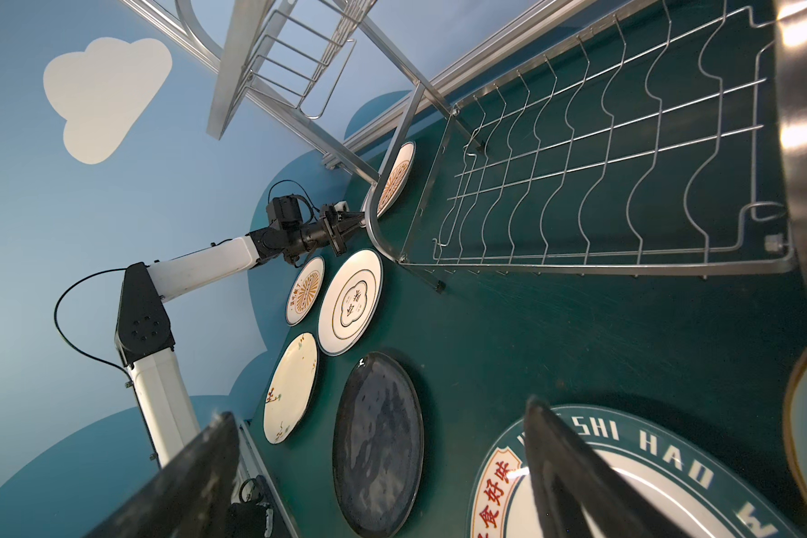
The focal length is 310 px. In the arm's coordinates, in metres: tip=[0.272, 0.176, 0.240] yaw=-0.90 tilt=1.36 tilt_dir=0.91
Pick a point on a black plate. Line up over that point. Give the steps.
Black plate: pixel (377, 427)
Spot straight below the gripper: (634, 517)
Error right in the image ~ -0.249 m
Error up in the image ~ 0.111 m
Image right, in the arm's axes = (cos(yaw), sin(yaw)) = (cos(-0.90), sin(-0.90)) = (0.622, -0.783)
Image up, in the arm's axes = (-sin(yaw), cos(yaw)) = (0.783, 0.622)
Move = error right * image right + error up * image up = -0.249 * (0.622, -0.783) + 0.111 * (0.783, 0.622) = (-0.068, 0.264) m
New position = tip + move = (0.272, 0.176) + (-0.068, 0.264) = (0.204, 0.440) m
Length of the move = sqrt((-0.068)**2 + 0.264**2) = 0.273 m
Lined up before moving (within 0.02 m)? 0.273 >= 0.02, so no
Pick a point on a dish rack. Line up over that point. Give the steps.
Dish rack: pixel (623, 175)
Spot straight below the gripper: (634, 517)
Error right in the image ~ 0.121 m, ignoring height (the point only appears left of the landing spot because of the viewpoint)
Error up in the image ~ 0.227 m
Image right, in the arm's axes = (cos(yaw), sin(yaw)) = (cos(-0.90), sin(-0.90)) = (0.622, -0.783)
Image up, in the arm's axes = (-sin(yaw), cos(yaw)) = (0.783, 0.622)
Move = error right * image right + error up * image up = 0.121 * (0.622, -0.783) + 0.227 * (0.783, 0.622) = (0.253, 0.046) m
New position = tip + move = (0.272, 0.176) + (0.253, 0.046) = (0.525, 0.222) m
Length of the move = sqrt(0.253**2 + 0.046**2) = 0.257 m
Lined up before moving (within 0.02 m)? 0.257 >= 0.02, so no
